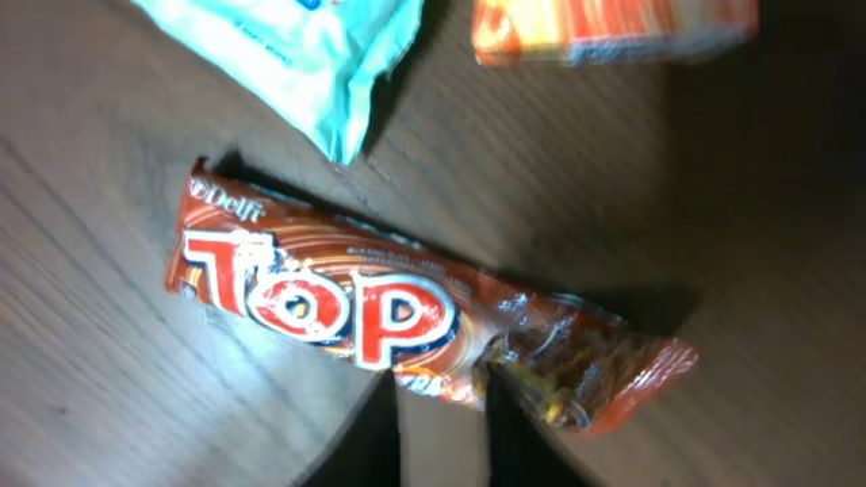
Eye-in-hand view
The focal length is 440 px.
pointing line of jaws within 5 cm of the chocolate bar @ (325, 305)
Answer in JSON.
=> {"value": true}
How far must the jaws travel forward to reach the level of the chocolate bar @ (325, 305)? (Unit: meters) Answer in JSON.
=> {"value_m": 0.045}
